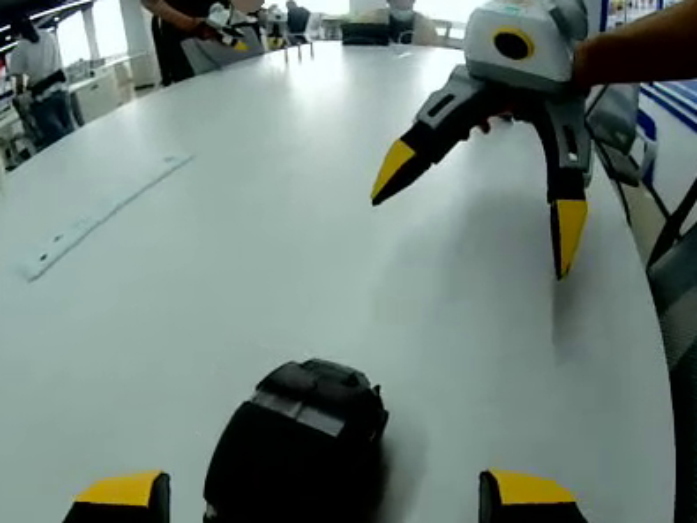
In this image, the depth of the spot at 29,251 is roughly 33.3cm.
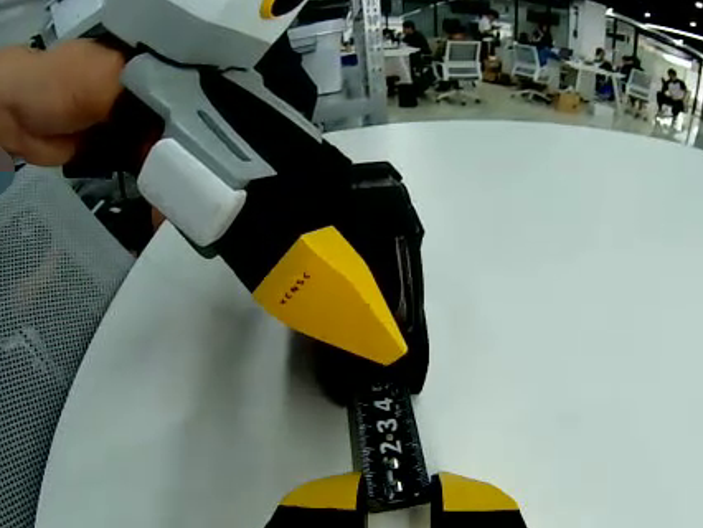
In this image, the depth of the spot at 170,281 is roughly 25.3cm.
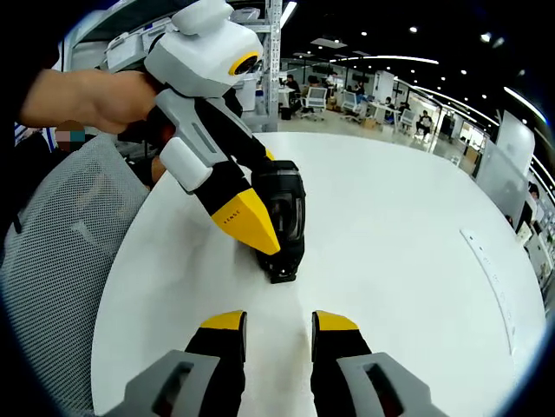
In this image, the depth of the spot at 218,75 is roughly 8.5cm.
